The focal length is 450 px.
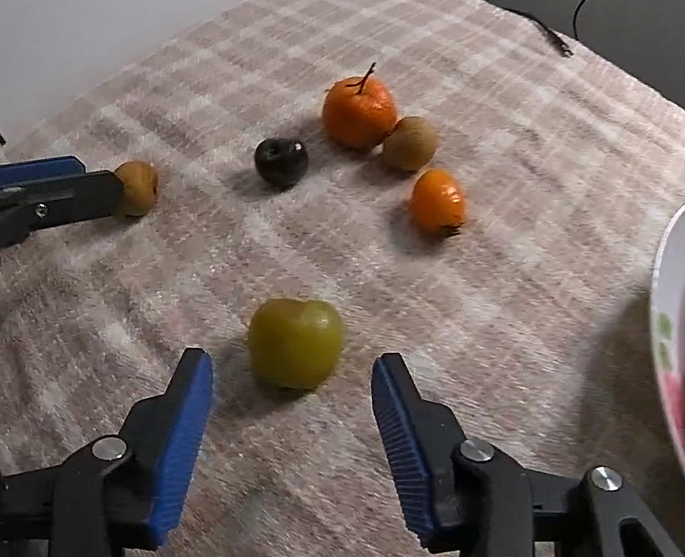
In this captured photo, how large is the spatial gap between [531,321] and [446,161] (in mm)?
93

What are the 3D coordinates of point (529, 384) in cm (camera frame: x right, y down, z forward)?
(7.3, 4.1, 16.2)

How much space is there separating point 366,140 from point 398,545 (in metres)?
0.178

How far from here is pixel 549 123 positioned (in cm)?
23.8

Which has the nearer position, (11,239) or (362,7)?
(11,239)

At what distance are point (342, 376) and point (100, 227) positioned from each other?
0.139m

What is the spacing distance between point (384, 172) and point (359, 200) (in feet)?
0.073

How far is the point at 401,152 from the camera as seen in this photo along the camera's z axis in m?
0.210

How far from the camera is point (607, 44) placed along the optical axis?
466mm

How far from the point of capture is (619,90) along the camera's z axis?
0.260 metres

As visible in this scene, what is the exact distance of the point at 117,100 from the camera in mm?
256

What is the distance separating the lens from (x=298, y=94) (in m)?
0.250

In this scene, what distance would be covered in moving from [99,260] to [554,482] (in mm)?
199

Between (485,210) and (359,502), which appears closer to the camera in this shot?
(359,502)

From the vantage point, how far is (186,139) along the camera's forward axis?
0.756 ft

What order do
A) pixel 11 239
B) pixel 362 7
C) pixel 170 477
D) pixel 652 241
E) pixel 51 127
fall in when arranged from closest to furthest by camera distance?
pixel 170 477 → pixel 11 239 → pixel 652 241 → pixel 51 127 → pixel 362 7

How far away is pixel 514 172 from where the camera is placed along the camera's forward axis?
21.9 centimetres

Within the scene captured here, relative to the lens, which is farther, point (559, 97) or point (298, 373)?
point (559, 97)

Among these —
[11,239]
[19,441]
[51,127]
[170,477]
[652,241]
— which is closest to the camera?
[170,477]

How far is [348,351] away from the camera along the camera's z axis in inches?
6.65

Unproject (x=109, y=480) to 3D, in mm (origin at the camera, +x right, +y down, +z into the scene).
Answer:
(-39, 36, 66)

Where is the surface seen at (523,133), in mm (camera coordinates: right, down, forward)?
(104, -79, 233)

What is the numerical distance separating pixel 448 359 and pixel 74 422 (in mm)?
147
